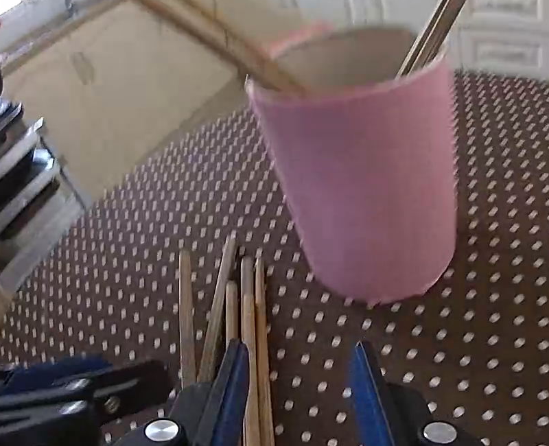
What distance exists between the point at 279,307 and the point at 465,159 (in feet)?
0.497

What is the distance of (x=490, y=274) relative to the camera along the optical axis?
7.23 inches

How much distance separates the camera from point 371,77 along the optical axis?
0.593ft

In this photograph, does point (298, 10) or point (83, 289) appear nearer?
point (83, 289)

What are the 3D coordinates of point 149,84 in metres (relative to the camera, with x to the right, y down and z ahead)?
(-0.549, -0.610, 1.747)

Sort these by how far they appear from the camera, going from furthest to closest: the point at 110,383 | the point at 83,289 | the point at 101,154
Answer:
the point at 101,154
the point at 83,289
the point at 110,383

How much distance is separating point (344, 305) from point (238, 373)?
0.347 ft

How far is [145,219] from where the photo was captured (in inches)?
11.92

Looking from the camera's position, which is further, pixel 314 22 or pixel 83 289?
pixel 314 22

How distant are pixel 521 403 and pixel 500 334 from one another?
34 mm

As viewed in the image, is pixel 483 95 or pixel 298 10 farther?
pixel 298 10

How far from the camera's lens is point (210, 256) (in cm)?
25.1

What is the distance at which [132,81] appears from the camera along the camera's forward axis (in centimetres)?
166.2

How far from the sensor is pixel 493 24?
4.546 feet

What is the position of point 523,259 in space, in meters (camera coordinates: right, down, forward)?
(0.122, 0.016, 0.183)

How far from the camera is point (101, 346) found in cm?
22.2

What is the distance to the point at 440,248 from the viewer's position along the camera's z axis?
182 millimetres

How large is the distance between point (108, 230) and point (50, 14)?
6.907 feet

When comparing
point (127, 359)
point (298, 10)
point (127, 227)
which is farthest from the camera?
point (298, 10)

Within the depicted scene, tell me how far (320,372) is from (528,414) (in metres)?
0.090

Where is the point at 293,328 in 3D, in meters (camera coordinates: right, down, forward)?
(0.009, 0.050, 0.196)

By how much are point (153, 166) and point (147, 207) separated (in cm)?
6.1

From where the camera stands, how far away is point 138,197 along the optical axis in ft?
1.082
